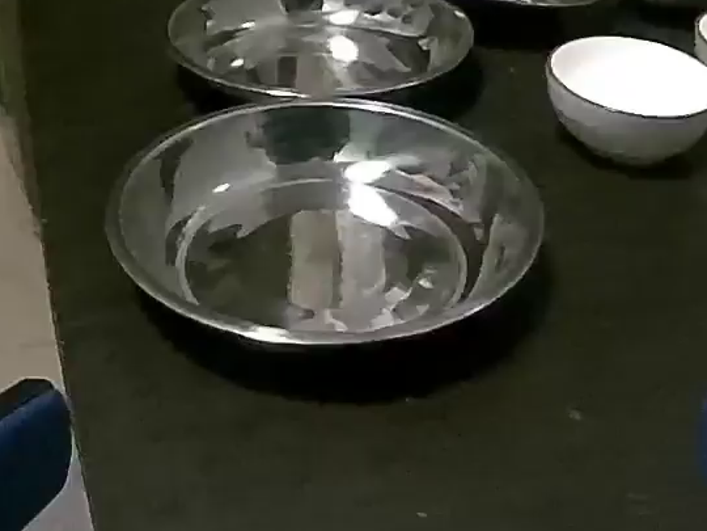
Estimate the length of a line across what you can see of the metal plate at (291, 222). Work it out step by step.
True size ~ 16.5 cm
Edges: (106, 229), (543, 220)
Size in the image = sqrt((543 - 106)**2 + (229 - 220)**2) = 437 px
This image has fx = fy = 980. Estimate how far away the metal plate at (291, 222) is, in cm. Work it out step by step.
Depth = focal length * true size / size in the image = 980 * 16.5 / 437 = 37.0 cm
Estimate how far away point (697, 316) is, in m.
0.366
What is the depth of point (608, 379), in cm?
33.4
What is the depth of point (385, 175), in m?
0.423
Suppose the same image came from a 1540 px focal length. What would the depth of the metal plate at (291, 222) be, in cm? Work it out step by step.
Depth = focal length * true size / size in the image = 1540 * 16.5 / 437 = 58.1 cm
